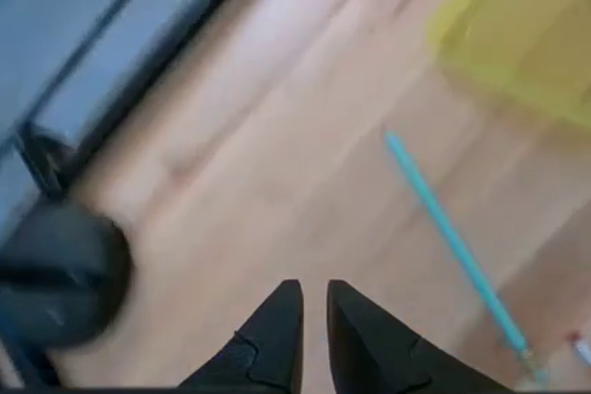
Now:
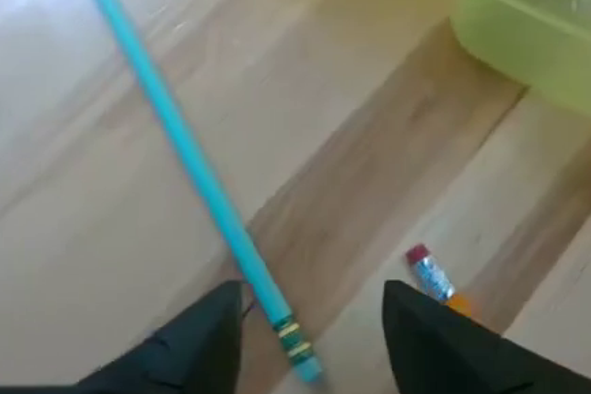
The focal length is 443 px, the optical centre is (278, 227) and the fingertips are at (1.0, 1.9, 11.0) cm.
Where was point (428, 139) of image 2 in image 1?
out of view
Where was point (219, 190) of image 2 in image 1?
[478, 269]
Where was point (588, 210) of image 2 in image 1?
out of view
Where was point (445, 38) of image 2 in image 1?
out of view
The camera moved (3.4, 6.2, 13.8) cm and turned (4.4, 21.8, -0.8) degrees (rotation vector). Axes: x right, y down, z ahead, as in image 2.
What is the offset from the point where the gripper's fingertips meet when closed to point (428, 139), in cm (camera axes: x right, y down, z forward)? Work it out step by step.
Same point in image 1: out of view, so can't triangulate
Depth by eye ≈ 16.3 cm
Right of the camera = (x - centre x) * depth / focal length = (428 - 278) * 16.3 / 443 = 5.5 cm
Down from the camera = (y - centre y) * depth / focal length = (139 - 227) * 16.3 / 443 = -3.2 cm
From the fingertips = (right, down, depth) - fingertips = (5.5, -3.2, 16.3) - (1.0, 1.9, 11.0) = (4.5, -5.1, 5.3) cm
Between the fingers? no
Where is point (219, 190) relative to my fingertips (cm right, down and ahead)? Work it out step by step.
Same point in image 1: (478, 269)
Lens distortion: small
Corrected for the turn = (478, 269) rotated by (-4.4, -21.8, 0.8) degrees = (297, 300)
Shift in y = 300 - 190 = 110 px
Pixels from centre = 300 - 227 = 73 px
Depth = (focal length * move down - pixels from centre * move ahead) / shift = (443 * 6.2 - 73 * 13.8) / 110 = (2746.6 - 1007.4) / 110 = 1739.2 / 110 = 15.8 cm
Right of the camera = (x - centre x) * depth / focal length = (219 - 278) * 15.8 / 443 = -2.1 cm
Down from the camera = (y - centre y) * depth / focal length = (190 - 227) * 15.8 / 443 = -1.3 cm
From the fingertips = (right, down, depth) - fingertips = (-2.1, -1.3, 15.8) - (1.0, 1.9, 11.0) = (-3.1, -3.2, 4.8) cm
Between the fingers? no
